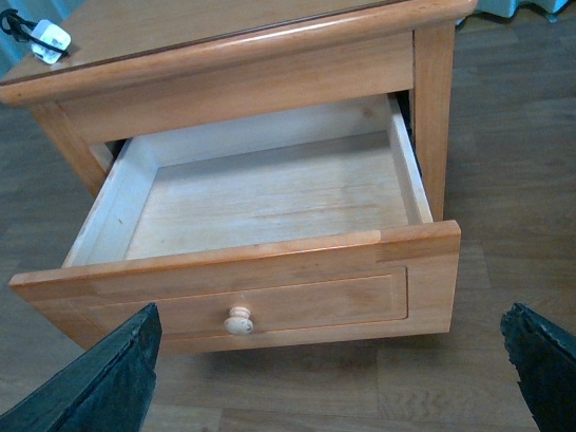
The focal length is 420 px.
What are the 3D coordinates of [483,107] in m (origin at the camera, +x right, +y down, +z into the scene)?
(0.484, -0.269, 1.031)

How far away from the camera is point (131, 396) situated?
84 mm

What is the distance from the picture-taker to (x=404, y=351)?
650mm

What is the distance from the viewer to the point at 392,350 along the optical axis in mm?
656

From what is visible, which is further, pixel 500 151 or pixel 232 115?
pixel 500 151

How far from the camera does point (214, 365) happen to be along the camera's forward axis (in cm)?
70.7

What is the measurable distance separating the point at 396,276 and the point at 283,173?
255 millimetres

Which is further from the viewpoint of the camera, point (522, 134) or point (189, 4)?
point (522, 134)

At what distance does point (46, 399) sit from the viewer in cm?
6.8

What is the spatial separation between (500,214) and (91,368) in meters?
0.84

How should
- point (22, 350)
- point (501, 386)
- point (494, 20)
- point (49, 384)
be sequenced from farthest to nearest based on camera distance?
point (494, 20) > point (22, 350) > point (501, 386) > point (49, 384)

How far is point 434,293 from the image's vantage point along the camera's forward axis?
0.34 meters

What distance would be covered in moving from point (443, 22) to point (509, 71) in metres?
0.89

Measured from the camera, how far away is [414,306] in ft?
1.18

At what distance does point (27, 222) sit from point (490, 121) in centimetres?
120.3

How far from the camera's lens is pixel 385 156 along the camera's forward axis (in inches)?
20.54

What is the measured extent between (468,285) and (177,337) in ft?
1.66

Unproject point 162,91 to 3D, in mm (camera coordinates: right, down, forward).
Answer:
(-129, -129, 436)

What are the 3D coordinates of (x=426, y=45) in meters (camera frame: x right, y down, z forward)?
(0.130, -0.159, 0.390)

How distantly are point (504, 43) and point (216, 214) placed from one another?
1.12m

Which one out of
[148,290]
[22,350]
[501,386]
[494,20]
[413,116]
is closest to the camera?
[148,290]

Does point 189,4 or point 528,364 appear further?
point 189,4

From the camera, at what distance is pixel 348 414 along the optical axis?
0.60m
